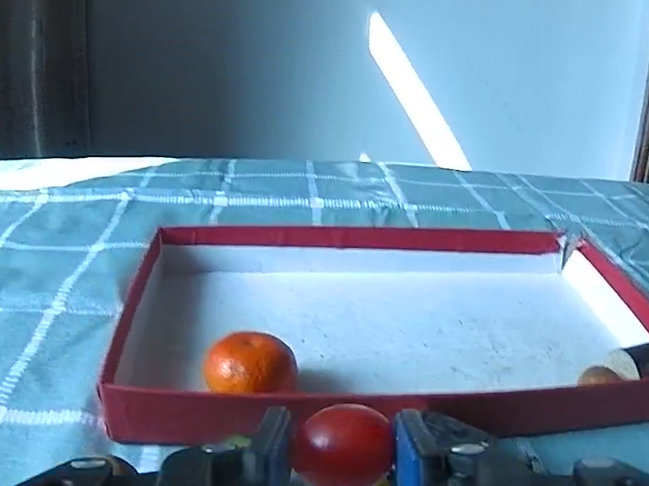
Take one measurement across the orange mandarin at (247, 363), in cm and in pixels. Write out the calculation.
Physical span ≈ 4.5 cm
Opposite edges: (202, 363), (295, 363)
Span in pixels = 295 − 202 = 93 px
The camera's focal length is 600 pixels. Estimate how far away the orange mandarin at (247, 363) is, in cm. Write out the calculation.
Depth = focal length × physical span ÷ span in pixels = 600 × 4.5 ÷ 93 = 29.0 cm
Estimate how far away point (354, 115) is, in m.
1.221
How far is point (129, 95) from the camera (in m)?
1.270
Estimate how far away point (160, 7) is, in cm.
117.9
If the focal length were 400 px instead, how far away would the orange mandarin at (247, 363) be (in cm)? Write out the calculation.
Depth = focal length × physical span ÷ span in pixels = 400 × 4.5 ÷ 93 = 19.4 cm
